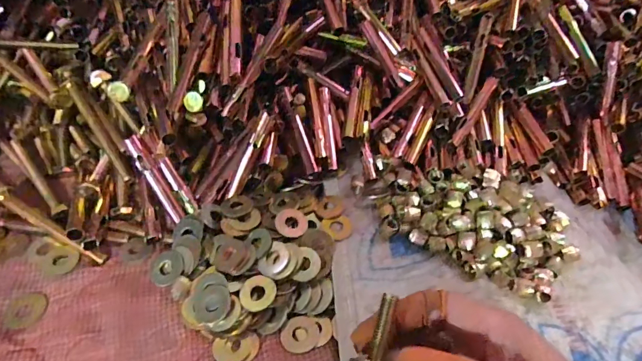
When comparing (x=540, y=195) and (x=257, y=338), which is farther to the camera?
(x=540, y=195)

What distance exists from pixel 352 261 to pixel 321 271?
23mm

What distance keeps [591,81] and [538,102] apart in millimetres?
48

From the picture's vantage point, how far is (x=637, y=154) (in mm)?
352

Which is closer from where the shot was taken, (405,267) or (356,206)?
(405,267)

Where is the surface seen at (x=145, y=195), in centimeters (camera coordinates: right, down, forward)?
(-14.0, 1.2, 30.7)

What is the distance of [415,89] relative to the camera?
0.371m

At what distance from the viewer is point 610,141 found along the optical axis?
0.366 m

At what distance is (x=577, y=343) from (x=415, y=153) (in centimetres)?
17.7

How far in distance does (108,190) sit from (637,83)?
0.500 metres

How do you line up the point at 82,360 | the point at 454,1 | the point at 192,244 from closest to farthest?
the point at 82,360 → the point at 192,244 → the point at 454,1

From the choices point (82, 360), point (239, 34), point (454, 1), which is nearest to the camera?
point (82, 360)

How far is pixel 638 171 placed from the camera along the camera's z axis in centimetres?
34.3

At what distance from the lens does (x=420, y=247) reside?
29.5 cm

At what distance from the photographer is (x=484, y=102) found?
0.356 meters

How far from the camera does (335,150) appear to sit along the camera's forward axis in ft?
1.121

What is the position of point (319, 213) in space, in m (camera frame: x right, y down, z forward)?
(-0.001, 0.026, 0.309)

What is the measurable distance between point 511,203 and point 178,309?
257mm

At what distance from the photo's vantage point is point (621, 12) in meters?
0.393

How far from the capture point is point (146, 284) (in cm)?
27.4

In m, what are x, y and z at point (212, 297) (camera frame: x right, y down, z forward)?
(-0.074, 0.079, 0.262)

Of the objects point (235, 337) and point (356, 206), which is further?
point (356, 206)

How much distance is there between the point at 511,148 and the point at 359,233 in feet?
0.536
